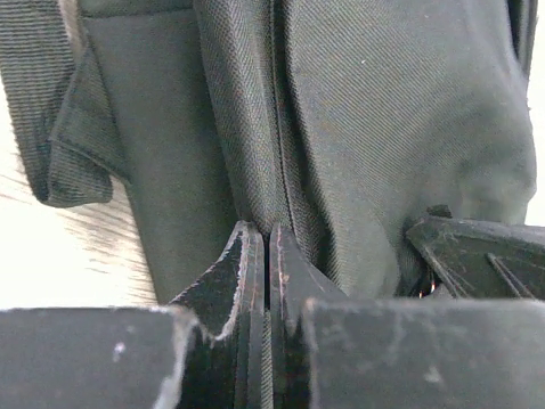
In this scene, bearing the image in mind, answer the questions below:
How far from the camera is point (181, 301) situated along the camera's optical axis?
0.087 metres

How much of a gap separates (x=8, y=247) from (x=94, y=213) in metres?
0.033

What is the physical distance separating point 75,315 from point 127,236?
16.6 centimetres

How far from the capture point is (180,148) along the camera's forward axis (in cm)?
16.3

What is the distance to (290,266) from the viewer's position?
106 millimetres

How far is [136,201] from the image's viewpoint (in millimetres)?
172

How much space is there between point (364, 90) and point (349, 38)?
0.80 inches

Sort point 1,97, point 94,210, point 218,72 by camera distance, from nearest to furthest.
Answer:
point 218,72 < point 1,97 < point 94,210

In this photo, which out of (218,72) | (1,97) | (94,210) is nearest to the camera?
(218,72)

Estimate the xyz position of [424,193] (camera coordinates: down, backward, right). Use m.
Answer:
(-0.006, -0.211, 0.072)

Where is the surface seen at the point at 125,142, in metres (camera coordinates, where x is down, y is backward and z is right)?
(-0.023, -0.164, -0.054)

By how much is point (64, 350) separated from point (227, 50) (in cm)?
10.9

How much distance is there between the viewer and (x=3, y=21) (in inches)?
5.65

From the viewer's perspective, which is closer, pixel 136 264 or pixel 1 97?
pixel 1 97

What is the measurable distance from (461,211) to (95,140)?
183 millimetres

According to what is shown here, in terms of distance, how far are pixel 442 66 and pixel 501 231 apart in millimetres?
74

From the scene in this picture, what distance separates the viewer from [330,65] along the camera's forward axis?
0.494 feet

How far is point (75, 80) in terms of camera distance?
155 millimetres

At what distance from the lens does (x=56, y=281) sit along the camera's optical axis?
0.177 metres

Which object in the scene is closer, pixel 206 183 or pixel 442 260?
pixel 206 183

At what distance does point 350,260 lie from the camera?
0.169 metres

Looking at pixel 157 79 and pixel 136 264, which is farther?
pixel 136 264

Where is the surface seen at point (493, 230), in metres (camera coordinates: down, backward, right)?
(0.011, -0.184, 0.091)
